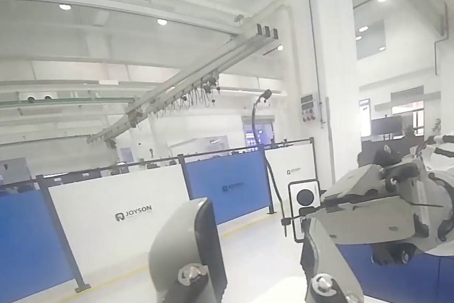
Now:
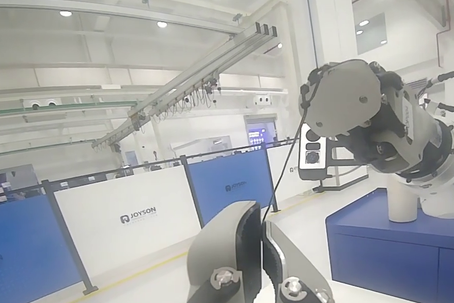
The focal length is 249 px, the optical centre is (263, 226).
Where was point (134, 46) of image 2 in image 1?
[134, 43]
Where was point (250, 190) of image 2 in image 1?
[246, 191]
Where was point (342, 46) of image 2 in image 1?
[342, 51]
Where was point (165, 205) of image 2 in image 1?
[161, 203]
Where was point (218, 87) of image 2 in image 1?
[217, 87]
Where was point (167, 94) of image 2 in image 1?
[165, 92]
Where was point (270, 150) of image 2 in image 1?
[267, 152]
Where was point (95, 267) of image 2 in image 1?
[88, 264]
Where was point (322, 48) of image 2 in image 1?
[322, 52]
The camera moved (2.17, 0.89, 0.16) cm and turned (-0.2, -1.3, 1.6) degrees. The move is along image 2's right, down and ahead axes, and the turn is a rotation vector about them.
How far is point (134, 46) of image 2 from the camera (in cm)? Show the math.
Match in image 1: (134, 43)
Lens distortion: too large to triangulate
Depth ≈ 454.8 cm
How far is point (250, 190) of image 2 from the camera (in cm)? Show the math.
Match in image 1: (246, 191)
Lens distortion: small
With the camera's turn undone = (246, 191) rotated by (0.2, 1.3, -1.6) degrees = (251, 191)
Disparity in x = 251 - 250 = 1 px, too small to triangulate
Depth ≈ 395.7 cm
